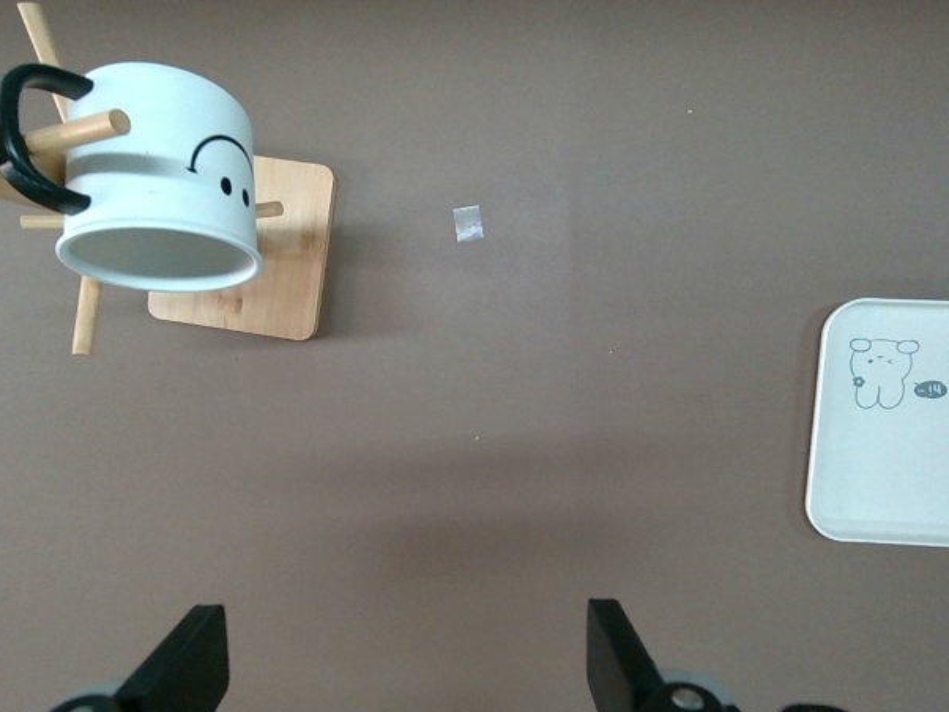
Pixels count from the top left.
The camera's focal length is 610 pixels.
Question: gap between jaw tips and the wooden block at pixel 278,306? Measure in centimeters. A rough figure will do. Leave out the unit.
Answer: 45

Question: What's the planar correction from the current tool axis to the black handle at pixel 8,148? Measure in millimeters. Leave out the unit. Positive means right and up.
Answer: -167, 150

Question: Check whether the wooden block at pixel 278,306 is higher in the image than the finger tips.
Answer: yes

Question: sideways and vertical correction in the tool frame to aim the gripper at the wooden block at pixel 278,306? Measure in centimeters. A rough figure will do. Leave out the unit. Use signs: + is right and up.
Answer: -15, 10

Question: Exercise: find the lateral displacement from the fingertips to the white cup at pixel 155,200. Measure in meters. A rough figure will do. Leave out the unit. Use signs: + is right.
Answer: -0.12

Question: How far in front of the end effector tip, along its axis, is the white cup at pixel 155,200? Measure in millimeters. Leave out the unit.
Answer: 119

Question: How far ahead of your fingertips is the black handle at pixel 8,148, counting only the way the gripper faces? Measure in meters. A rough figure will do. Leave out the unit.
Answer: 0.09

